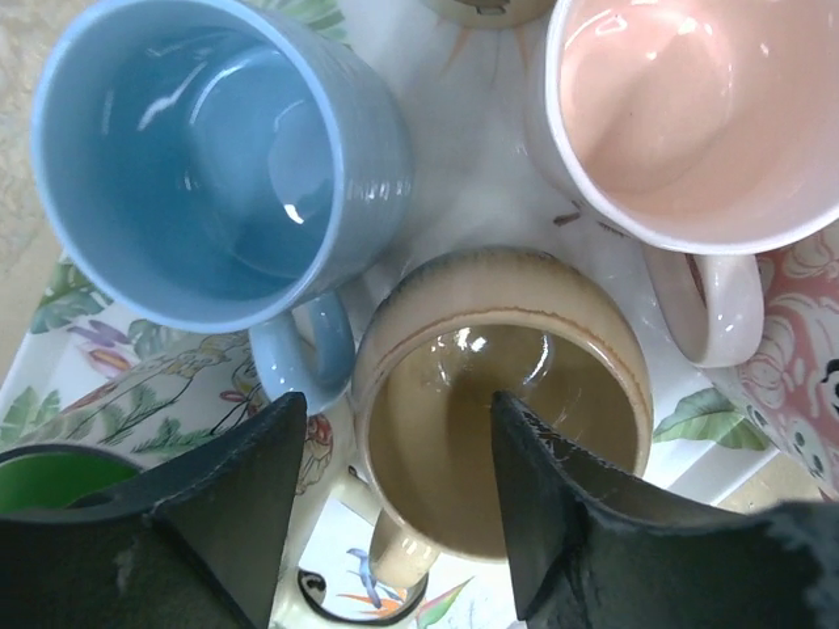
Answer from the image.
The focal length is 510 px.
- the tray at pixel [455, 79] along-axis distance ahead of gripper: 4.9 inches.
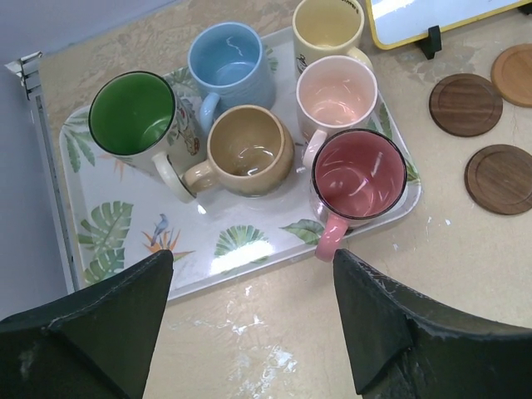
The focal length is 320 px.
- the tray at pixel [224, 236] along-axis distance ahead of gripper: 6.7 inches.
